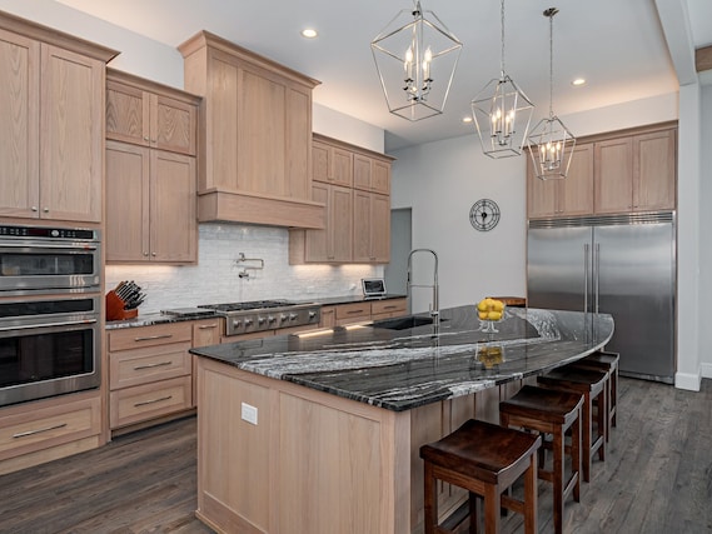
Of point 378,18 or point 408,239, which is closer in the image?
point 378,18

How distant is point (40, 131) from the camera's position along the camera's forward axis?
2.93 metres

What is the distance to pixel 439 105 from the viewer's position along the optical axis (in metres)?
5.45

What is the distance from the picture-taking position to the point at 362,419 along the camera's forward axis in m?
1.59

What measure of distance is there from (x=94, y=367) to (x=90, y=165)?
54.7 inches

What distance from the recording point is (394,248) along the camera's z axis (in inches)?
324

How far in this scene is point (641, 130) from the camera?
499cm

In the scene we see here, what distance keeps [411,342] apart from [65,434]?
239 centimetres

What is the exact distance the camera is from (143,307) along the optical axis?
3945 mm

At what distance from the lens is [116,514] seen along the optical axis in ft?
7.76

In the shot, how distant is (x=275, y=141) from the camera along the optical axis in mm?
4537

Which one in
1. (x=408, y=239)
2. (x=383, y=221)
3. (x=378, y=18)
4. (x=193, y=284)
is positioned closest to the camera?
(x=378, y=18)

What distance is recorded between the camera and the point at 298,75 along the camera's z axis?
4.65m

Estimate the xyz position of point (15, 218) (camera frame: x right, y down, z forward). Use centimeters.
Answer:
(-210, -30, 283)

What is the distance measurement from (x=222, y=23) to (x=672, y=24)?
3496 mm

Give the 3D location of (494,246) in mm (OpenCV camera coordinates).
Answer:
(2003, -287, 6549)

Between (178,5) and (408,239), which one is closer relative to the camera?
(178,5)

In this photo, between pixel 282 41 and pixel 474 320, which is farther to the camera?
pixel 282 41

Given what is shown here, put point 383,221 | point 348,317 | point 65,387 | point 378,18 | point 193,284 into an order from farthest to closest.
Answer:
point 383,221, point 348,317, point 193,284, point 378,18, point 65,387

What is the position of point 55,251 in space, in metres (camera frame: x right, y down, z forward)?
(-1.95, -0.10, 2.97)

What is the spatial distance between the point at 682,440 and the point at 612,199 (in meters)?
2.80

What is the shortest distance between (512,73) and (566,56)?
0.53m

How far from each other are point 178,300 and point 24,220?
1.52 meters
